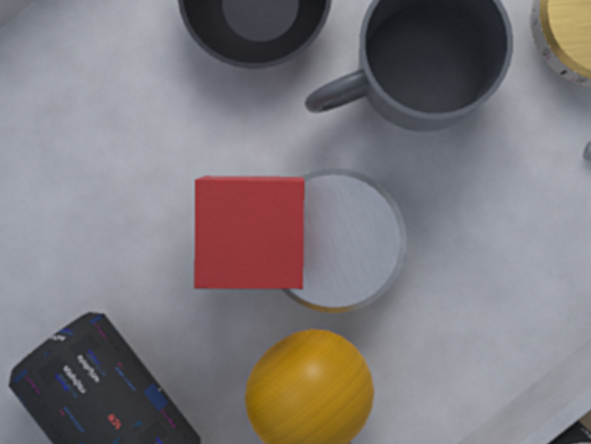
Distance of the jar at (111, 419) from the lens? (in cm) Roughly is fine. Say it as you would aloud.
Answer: fifty centimetres
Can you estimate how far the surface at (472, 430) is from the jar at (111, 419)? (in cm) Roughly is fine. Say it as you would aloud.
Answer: twenty-two centimetres
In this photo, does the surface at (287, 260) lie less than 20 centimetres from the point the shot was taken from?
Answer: no
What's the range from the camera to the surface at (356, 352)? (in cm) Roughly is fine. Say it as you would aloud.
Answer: fifty-one centimetres
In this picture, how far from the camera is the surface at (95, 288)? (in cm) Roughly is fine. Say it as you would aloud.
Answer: fifty-seven centimetres
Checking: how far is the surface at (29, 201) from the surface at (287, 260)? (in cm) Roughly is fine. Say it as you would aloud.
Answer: twenty centimetres
